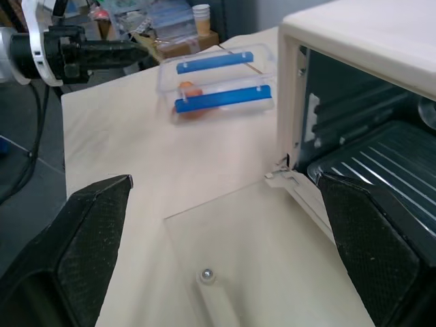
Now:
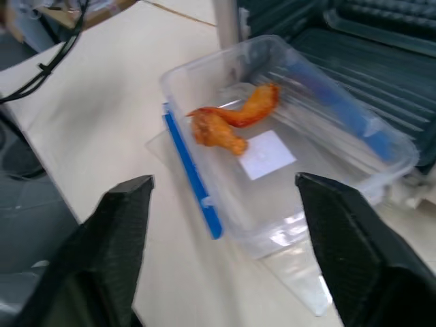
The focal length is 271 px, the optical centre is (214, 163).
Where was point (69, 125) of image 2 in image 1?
[107, 163]
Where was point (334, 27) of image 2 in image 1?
[429, 125]
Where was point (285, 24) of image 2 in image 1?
[363, 114]
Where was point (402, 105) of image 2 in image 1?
out of view
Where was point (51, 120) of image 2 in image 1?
[93, 153]
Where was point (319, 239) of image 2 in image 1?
on the gripper
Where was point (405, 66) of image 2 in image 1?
out of view
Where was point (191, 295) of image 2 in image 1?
out of view
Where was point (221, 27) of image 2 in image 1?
[283, 110]
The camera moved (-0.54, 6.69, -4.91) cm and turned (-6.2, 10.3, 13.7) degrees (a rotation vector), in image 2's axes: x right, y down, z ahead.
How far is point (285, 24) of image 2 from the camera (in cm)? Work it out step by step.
Match in image 1: (363, 114)
Lens distortion: small
With the camera's turn undone = (363, 114) rotated by (6.2, -10.3, -13.7) degrees = (291, 61)
Parallax in y = 61 − 24 = 37 px
Pixels from centre = 61 − 163 = -102 px
Depth = (focal length × move down − pixels from centre × move ahead) ÷ parallax = (271 × 6.69 − (-102) × (-4.91)) ÷ 37 = (1812.99 − 500.82) ÷ 37 = 1312.17 ÷ 37 = 35.5 cm
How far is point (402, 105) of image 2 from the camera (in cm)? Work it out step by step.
Match in image 1: out of view, so can't triangulate
Depth ≈ 28.4 cm
